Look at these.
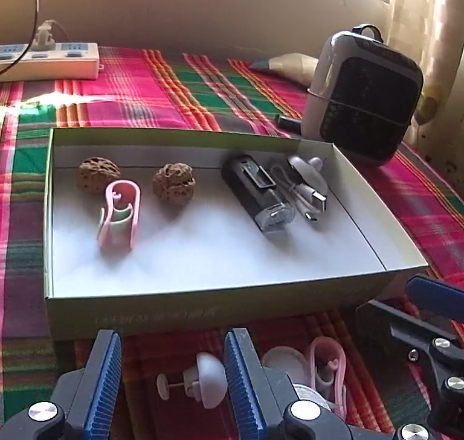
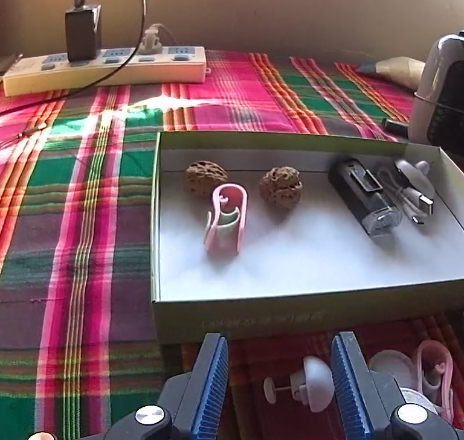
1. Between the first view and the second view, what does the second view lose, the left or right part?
right
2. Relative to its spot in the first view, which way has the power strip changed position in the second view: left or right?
right
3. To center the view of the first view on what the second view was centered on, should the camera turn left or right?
left
